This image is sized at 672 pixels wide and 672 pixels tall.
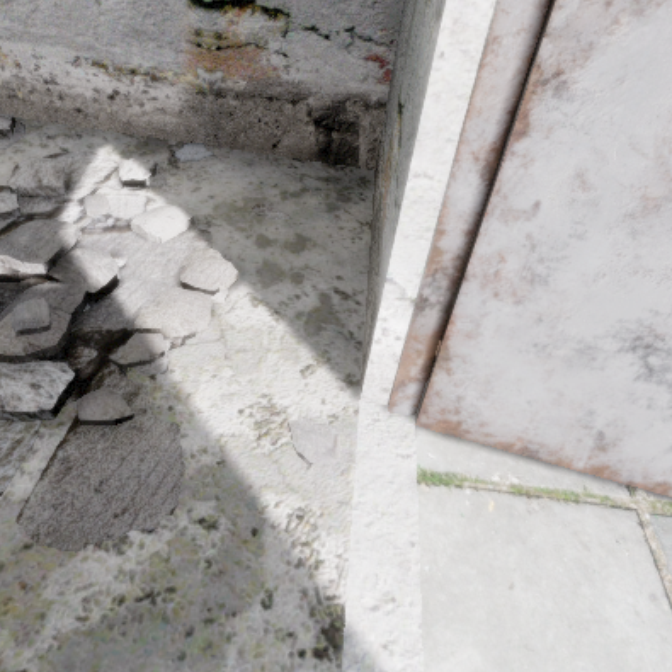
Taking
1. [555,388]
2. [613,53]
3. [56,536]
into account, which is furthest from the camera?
[555,388]

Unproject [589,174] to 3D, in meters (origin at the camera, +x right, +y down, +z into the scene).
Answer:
(0.57, -0.37, 1.19)

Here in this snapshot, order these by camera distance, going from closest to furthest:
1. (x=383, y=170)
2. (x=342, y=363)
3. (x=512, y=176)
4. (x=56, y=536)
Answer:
(x=512, y=176), (x=56, y=536), (x=342, y=363), (x=383, y=170)

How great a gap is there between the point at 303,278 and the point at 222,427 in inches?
33.6

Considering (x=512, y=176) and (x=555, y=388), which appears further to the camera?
(x=555, y=388)

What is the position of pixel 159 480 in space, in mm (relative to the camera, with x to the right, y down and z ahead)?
(-519, 417, 1664)

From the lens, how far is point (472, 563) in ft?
5.58

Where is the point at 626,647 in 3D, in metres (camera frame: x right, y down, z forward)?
(0.82, 0.86, 1.58)

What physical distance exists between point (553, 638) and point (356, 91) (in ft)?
8.65

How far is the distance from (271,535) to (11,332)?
107 cm

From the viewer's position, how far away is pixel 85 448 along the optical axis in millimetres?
1713

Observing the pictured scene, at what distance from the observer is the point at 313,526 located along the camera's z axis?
5.33 feet

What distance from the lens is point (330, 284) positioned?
2416mm

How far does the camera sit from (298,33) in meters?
2.75

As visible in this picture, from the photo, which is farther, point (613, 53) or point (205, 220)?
point (205, 220)

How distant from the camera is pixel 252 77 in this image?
2.93 metres

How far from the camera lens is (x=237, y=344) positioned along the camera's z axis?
210 cm

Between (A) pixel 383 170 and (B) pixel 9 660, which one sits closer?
(B) pixel 9 660

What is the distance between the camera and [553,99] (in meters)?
1.10

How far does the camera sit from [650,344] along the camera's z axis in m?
1.45

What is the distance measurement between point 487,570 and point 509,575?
0.07 meters

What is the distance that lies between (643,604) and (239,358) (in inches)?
59.5

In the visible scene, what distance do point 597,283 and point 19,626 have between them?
1638 millimetres
